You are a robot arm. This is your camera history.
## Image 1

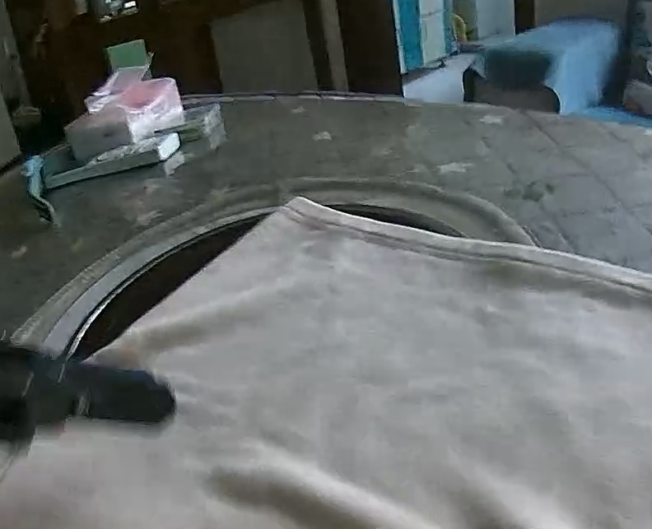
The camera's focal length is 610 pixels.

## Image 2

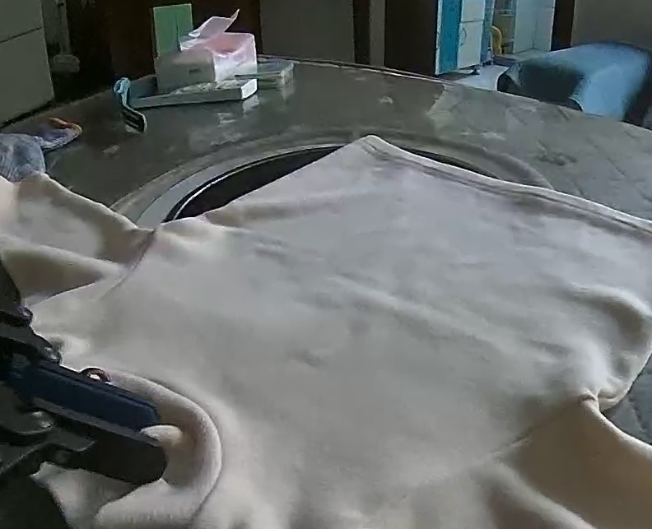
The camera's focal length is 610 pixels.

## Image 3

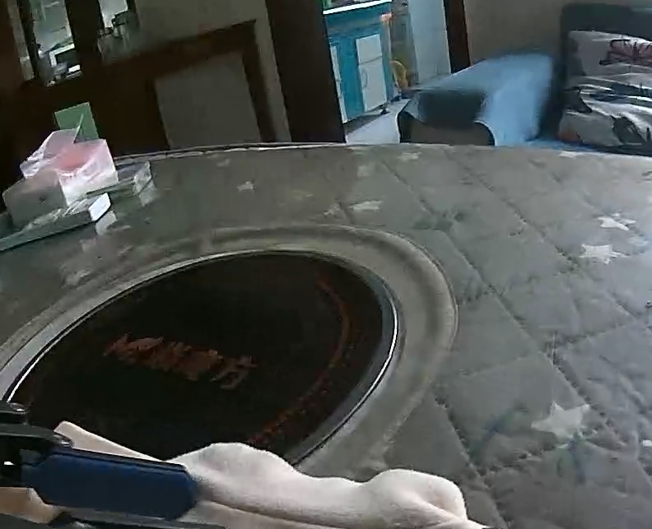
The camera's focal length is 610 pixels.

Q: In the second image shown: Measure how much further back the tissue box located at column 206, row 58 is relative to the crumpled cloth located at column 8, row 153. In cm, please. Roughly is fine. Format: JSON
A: {"value_cm": 21}
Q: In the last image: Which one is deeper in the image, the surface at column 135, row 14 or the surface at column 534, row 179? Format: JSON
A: {"value": "surface at column 135, row 14"}
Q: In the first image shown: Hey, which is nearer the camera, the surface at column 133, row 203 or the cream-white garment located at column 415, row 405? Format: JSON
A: {"value": "cream-white garment located at column 415, row 405"}
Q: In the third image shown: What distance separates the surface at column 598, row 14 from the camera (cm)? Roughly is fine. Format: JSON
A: {"value_cm": 173}
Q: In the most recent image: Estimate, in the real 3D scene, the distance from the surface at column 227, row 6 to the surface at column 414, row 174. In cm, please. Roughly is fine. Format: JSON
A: {"value_cm": 246}
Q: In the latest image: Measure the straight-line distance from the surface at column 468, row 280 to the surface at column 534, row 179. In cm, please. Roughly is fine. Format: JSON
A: {"value_cm": 17}
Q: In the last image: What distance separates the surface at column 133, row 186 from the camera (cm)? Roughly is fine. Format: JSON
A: {"value_cm": 64}
